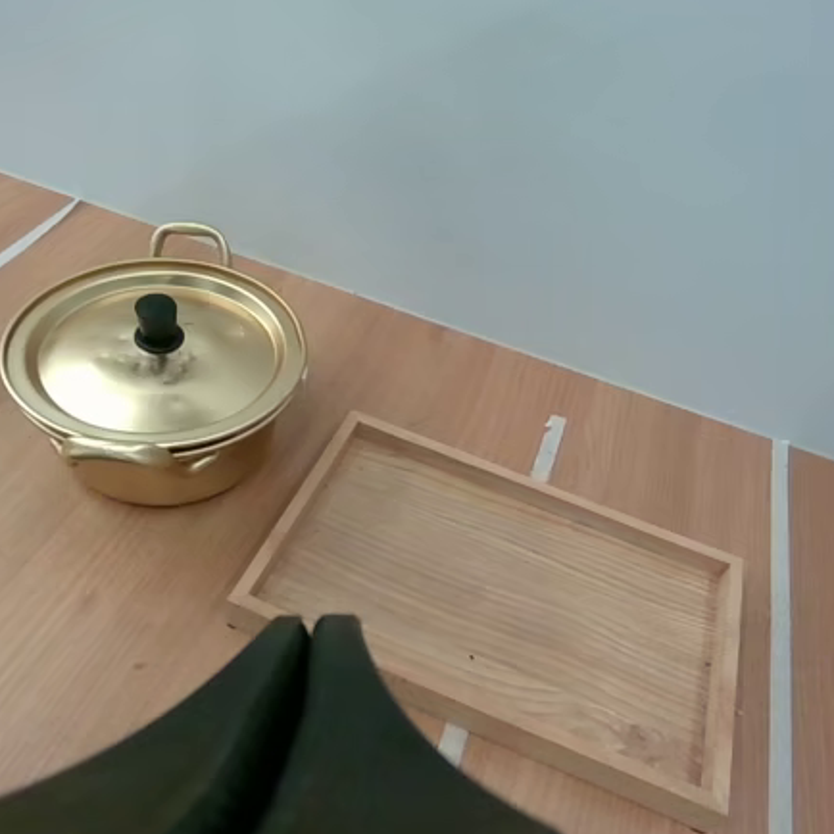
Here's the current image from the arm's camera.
Should a centred tool travel away from or towards the right side of the frame to grab the wooden tray near column 554, row 623?
[A] towards [B] away from
A
Suppose you stand behind the camera facing the same way. Which shoulder, right or left, is the pot near column 156, row 367 closer to?
[A] left [B] right
A
Would it be wrong to say the pot near column 156, row 367 is in the right half of the picture?
[A] no [B] yes
B
